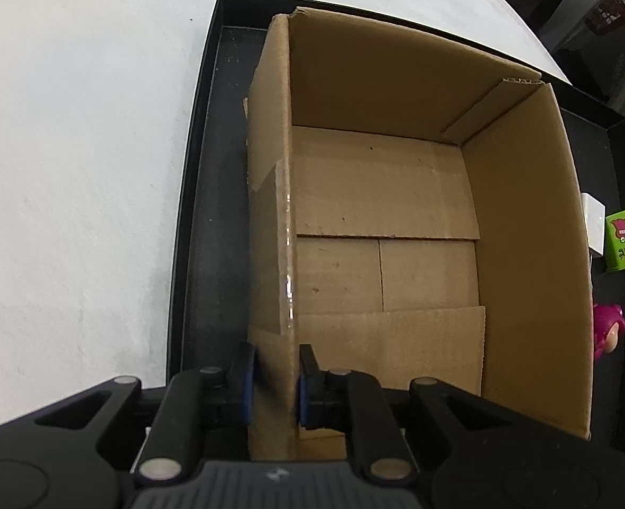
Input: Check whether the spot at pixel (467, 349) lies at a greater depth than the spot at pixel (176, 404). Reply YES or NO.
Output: YES
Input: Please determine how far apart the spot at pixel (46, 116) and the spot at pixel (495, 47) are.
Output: 39.0 cm
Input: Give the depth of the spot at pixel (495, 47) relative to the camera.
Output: 31.4 cm
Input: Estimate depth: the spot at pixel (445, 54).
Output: 16.1 cm
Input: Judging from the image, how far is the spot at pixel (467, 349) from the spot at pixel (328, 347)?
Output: 8.9 cm
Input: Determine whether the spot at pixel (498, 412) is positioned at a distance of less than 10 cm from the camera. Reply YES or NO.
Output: YES
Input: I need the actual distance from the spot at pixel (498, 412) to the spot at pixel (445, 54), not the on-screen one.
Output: 15.5 cm
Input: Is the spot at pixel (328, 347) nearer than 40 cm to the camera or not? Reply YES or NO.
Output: YES
